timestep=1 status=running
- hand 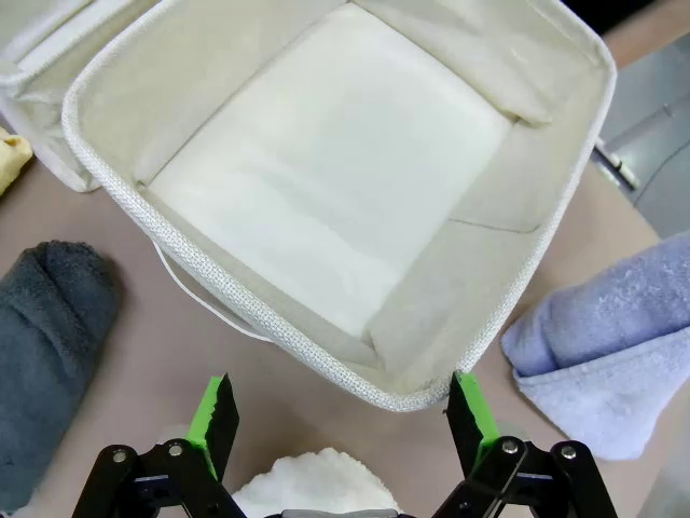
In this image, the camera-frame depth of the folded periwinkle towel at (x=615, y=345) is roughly 18.2 cm.
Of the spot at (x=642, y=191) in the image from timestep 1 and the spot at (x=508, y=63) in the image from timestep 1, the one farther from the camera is the spot at (x=642, y=191) in the image from timestep 1.
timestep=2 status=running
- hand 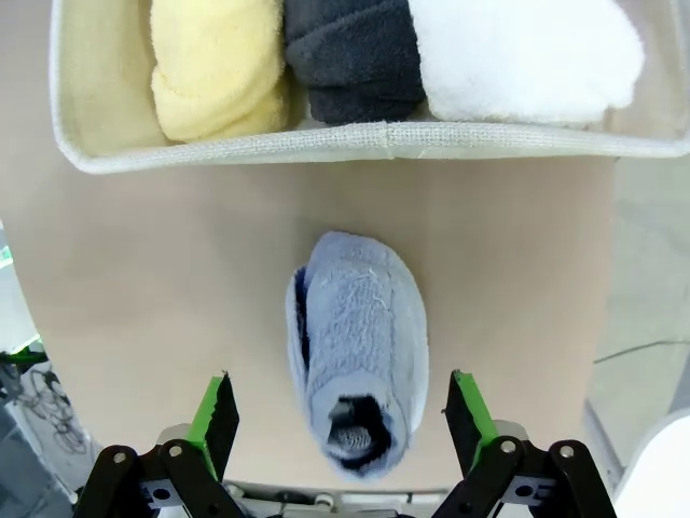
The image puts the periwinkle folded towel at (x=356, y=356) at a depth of 10.8 cm.
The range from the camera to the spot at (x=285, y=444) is 36.3 cm.
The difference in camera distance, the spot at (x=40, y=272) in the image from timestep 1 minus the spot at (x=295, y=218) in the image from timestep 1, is -9.5 cm.
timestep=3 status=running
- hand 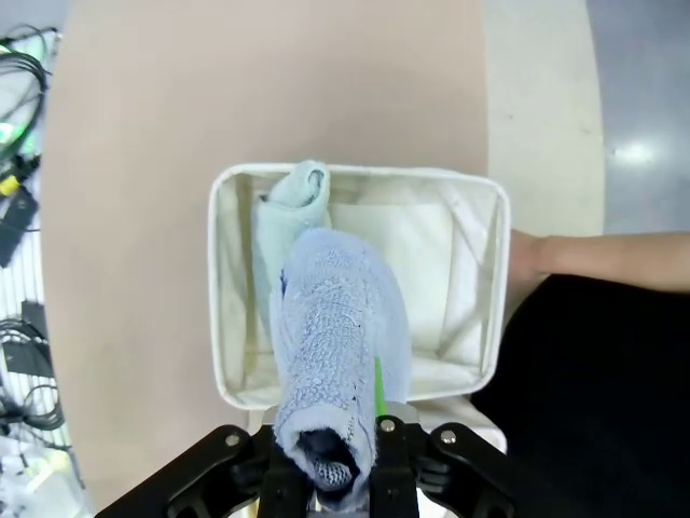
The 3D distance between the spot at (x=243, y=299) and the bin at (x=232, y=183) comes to 11.5 cm.
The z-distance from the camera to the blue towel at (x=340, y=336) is 11.4 cm.
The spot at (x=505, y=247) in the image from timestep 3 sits 37.3 cm from the camera.
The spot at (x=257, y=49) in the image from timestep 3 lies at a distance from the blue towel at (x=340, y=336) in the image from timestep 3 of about 43.3 cm.
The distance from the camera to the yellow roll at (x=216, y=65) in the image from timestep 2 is 16.7 cm.
